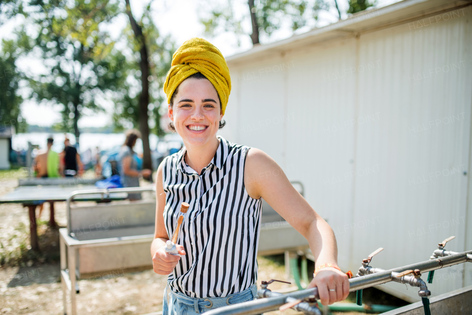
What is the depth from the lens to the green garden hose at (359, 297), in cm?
138.3
